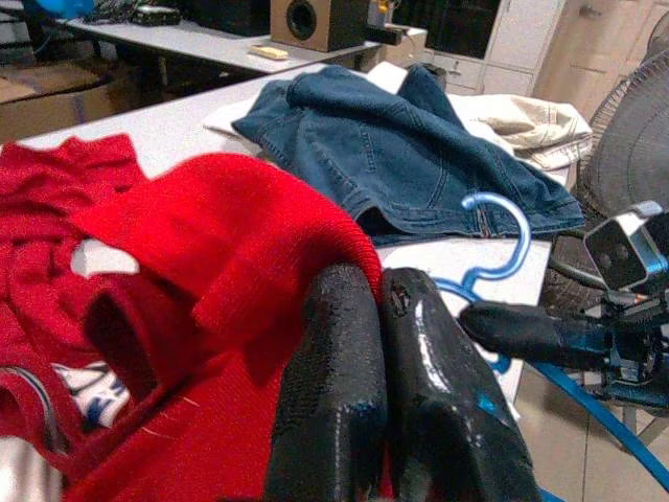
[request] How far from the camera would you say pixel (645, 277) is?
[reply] 21.1 cm
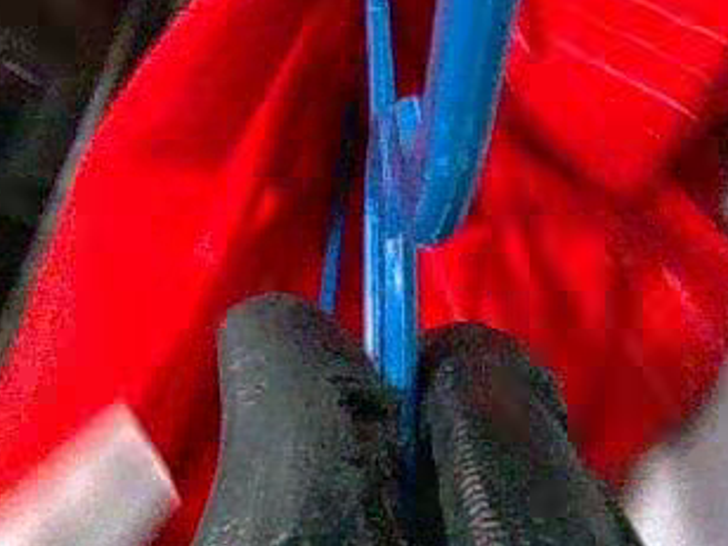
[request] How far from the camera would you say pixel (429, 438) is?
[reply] 7.9 cm
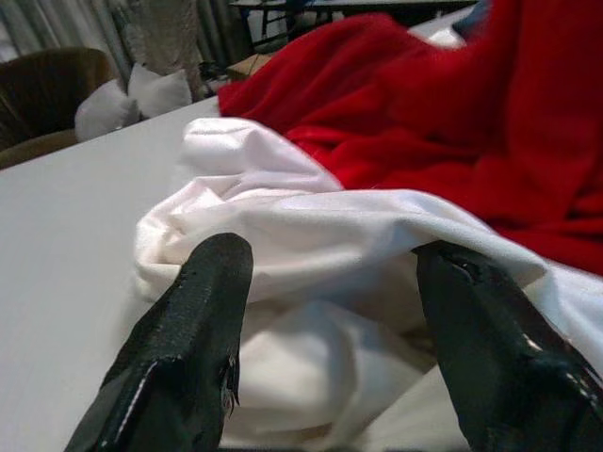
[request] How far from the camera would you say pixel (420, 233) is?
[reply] 9.0 cm
